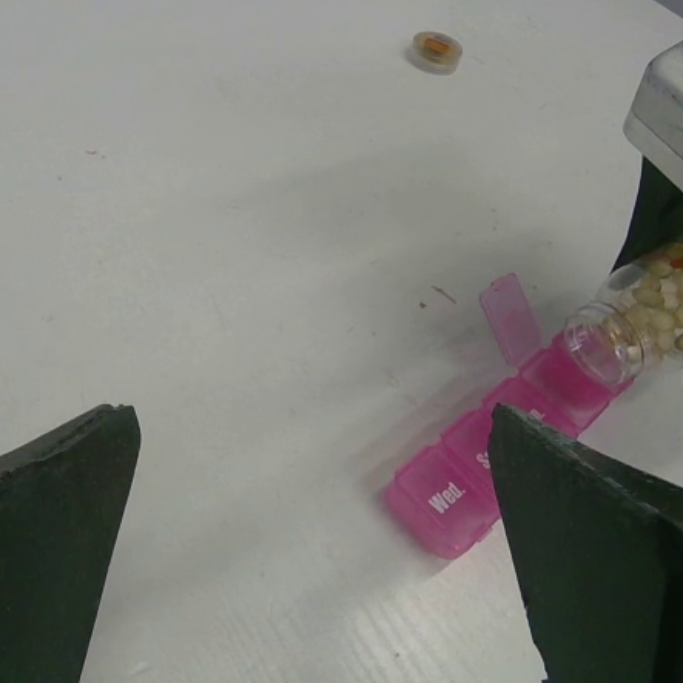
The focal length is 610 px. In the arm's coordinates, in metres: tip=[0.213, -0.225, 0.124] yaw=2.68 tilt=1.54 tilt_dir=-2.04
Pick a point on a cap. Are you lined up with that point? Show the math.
Cap: at (435, 51)
Where the gripper would land if lowered vertically: (260, 560)
Gap right in the picture ≈ 0.108 m
Gap up in the picture ≈ 0.382 m
Picture right, in the arm's axes = (cos(yaw), sin(yaw)) = (cos(2.68), sin(2.68)) = (-0.895, 0.445)
Picture up, in the arm's axes = (-sin(yaw), cos(yaw)) = (-0.445, -0.895)
Move = gap right * picture right + gap up * picture up = 0.108 * (-0.895, 0.445) + 0.382 * (-0.445, -0.895) = (-0.267, -0.294) m
New position = tip + move = (0.213, -0.225) + (-0.267, -0.294) = (-0.054, -0.519) m
Distance to move = sqrt((-0.267)^2 + (-0.294)^2) = 0.397 m
Lined up (within 0.02 m)? 0.397 >= 0.02, so no
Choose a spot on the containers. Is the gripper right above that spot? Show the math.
Containers: at (466, 452)
Where the gripper would land if lowered vertically: (260, 560)
Gap right in the picture ≈ 0.079 m
Gap up in the picture ≈ 0.041 m
Picture right, in the arm's axes = (cos(yaw), sin(yaw)) = (cos(2.68), sin(2.68)) = (-0.895, 0.445)
Picture up, in the arm's axes = (-sin(yaw), cos(yaw)) = (-0.445, -0.895)
Move = gap right * picture right + gap up * picture up = 0.079 * (-0.895, 0.445) + 0.041 * (-0.445, -0.895) = (-0.089, -0.002) m
New position = tip + move = (0.213, -0.225) + (-0.089, -0.002) = (0.124, -0.227) m
Distance to move = sqrt((-0.089)^2 + (-0.002)^2) = 0.089 m
Lined up (within 0.02 m)? 0.089 >= 0.02, so no
